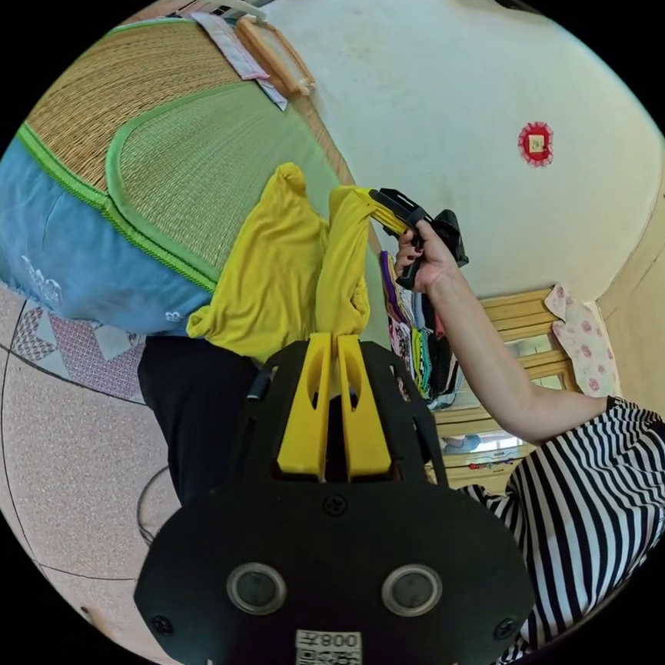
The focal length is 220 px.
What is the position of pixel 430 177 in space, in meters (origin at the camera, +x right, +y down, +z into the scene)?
(0.585, -0.944, 1.040)

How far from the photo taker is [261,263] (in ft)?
0.94

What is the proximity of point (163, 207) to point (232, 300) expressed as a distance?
13.6 centimetres

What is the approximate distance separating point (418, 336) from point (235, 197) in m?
1.18

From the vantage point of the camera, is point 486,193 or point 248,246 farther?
point 486,193

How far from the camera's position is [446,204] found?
1187mm

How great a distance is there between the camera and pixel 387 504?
4.5cm

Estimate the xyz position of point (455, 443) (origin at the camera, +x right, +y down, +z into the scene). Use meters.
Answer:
(1.154, 1.023, 1.671)

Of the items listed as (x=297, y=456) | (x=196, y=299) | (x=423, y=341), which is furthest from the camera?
(x=423, y=341)

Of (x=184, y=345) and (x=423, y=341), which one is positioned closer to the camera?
(x=184, y=345)

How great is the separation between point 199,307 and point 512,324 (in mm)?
2496

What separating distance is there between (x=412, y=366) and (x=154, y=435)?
126.8 cm

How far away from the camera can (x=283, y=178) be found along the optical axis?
1.290ft

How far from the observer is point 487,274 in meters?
1.73

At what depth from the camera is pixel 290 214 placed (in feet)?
1.33

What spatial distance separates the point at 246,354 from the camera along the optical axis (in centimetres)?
25.6

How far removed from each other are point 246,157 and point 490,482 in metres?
2.51

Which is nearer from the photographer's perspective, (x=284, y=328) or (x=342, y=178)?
(x=284, y=328)

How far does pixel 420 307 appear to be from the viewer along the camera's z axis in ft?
5.70

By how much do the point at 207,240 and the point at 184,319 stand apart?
0.344ft

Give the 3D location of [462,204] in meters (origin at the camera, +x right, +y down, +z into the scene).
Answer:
(0.866, -0.875, 1.162)

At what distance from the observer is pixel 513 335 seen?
5.554 feet

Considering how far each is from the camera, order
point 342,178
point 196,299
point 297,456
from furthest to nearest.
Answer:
point 342,178 > point 196,299 > point 297,456
